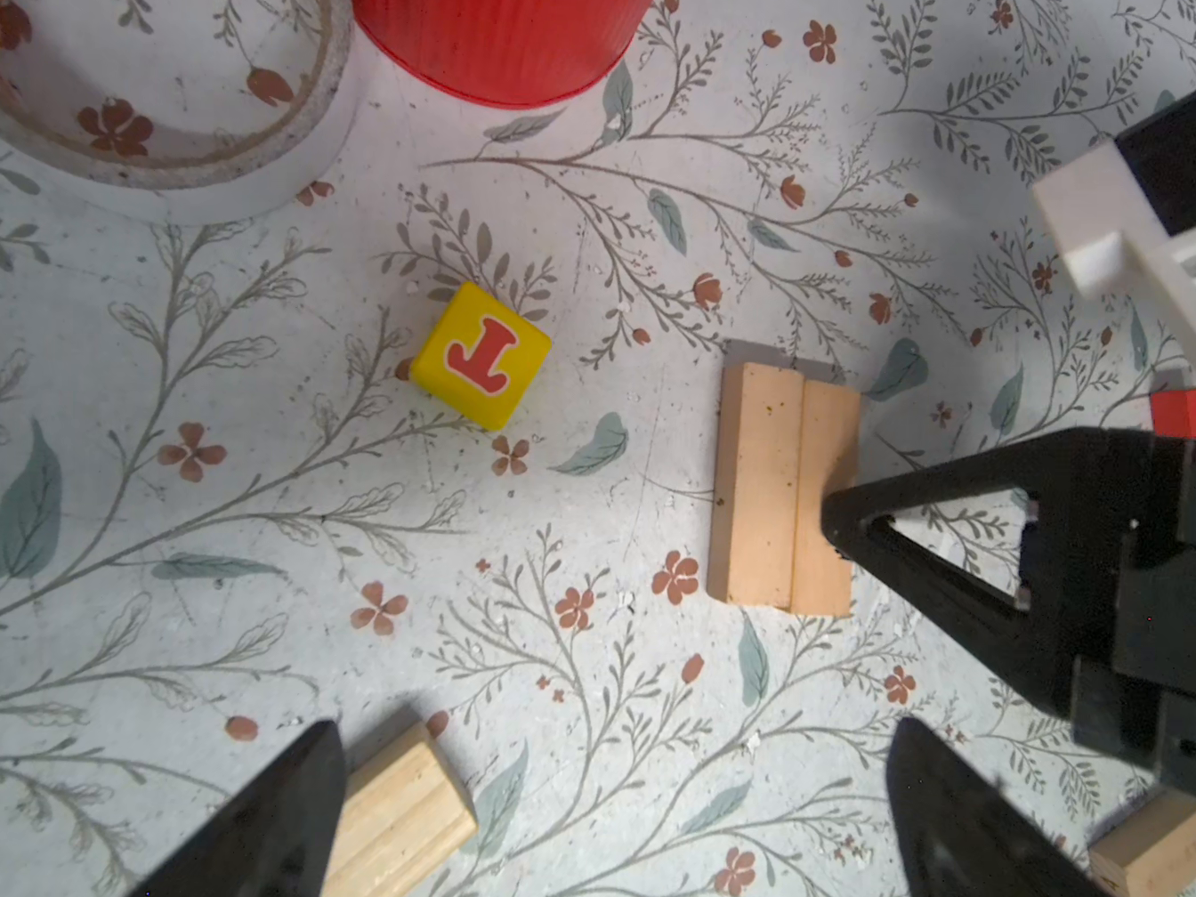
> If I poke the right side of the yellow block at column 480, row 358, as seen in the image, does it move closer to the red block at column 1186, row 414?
no
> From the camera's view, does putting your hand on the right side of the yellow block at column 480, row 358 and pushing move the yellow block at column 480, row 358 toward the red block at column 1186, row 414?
no
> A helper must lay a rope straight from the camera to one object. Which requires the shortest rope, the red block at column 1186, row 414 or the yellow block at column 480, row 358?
the yellow block
